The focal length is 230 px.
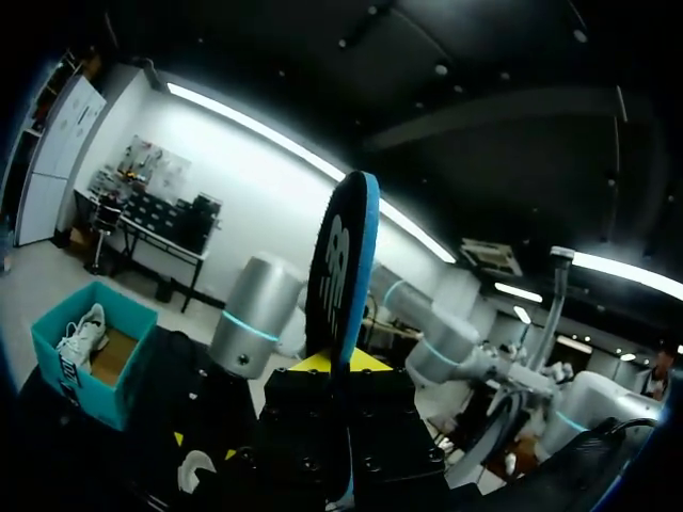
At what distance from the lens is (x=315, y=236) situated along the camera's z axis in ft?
10.86

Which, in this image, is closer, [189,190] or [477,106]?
[477,106]

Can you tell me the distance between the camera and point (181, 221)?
2119 mm

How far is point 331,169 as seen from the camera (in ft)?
9.23

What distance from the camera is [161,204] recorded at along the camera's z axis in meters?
1.96

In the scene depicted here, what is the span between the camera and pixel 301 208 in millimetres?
3146

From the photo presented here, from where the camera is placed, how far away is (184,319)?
207.5cm

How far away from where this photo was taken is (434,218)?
3.90 m

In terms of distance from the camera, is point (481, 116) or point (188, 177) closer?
point (481, 116)

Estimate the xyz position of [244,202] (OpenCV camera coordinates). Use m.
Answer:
(-1.308, -0.803, 2.762)

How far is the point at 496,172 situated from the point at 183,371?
3420mm

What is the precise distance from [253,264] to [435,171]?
3.45 m

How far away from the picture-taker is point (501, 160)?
2023mm

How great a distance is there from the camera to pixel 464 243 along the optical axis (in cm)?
335.5

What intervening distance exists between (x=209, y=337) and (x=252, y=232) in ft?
4.91

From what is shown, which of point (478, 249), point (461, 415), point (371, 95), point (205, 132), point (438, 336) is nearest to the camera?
point (438, 336)

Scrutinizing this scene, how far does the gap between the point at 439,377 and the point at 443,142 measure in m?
2.83

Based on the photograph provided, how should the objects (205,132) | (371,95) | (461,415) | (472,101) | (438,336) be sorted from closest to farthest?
(438,336)
(461,415)
(472,101)
(371,95)
(205,132)

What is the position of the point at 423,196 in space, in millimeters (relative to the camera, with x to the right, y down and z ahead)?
(1429, -1150, 3698)

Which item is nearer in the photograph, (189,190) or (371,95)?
(371,95)

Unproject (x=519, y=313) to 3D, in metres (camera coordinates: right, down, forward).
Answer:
(5.266, 1.526, 5.070)

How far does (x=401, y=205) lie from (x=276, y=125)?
7.551 ft

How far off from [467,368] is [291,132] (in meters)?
3.06
